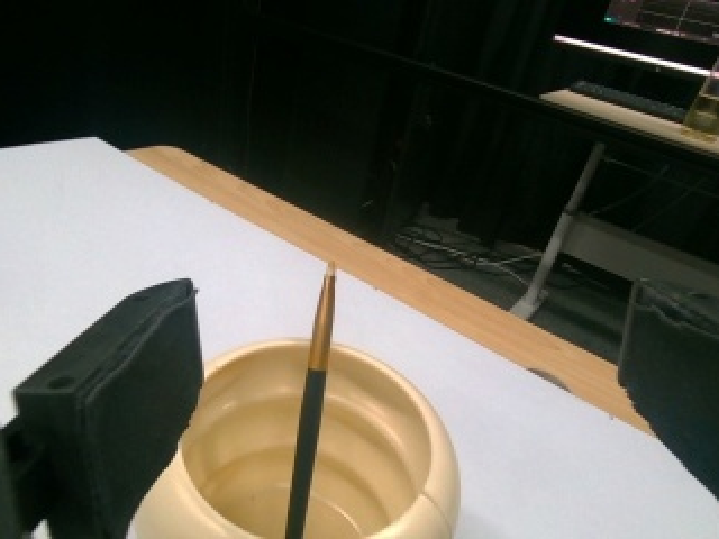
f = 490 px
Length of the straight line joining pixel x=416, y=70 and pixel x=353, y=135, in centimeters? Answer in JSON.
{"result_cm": 49}
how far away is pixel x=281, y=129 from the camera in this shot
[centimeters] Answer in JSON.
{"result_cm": 161}
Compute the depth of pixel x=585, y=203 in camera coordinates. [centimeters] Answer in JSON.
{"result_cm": 158}
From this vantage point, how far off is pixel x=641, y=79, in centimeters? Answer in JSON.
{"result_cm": 142}
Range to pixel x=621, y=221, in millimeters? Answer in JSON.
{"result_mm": 1620}
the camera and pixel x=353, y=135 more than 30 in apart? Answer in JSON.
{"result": true}
